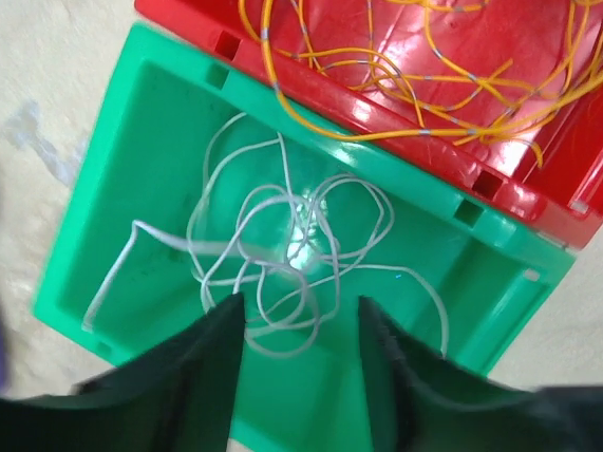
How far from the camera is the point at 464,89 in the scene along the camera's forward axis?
181mm

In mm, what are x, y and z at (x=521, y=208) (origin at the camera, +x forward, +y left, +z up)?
(115, -63, 5)

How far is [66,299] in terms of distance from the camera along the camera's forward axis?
162 millimetres

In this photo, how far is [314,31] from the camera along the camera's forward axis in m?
0.19

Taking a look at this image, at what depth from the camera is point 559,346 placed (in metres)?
0.19

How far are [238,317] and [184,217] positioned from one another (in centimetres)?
9.5

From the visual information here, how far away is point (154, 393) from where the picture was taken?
68mm

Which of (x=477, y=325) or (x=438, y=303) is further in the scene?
(x=438, y=303)

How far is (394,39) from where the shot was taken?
0.18 m

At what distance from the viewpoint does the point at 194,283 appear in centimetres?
21.2

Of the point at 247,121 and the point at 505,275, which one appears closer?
the point at 505,275

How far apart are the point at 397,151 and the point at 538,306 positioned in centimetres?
9.0

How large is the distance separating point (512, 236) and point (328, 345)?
126mm

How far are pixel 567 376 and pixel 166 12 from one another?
0.23 metres

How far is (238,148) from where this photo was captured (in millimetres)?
213

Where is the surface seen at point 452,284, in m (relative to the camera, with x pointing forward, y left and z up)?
(0.195, -0.073, -0.028)

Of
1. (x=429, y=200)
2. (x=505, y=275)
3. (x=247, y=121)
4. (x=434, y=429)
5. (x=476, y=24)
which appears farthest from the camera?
(x=247, y=121)

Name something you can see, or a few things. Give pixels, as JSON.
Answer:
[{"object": "white cable", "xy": [284, 261]}]
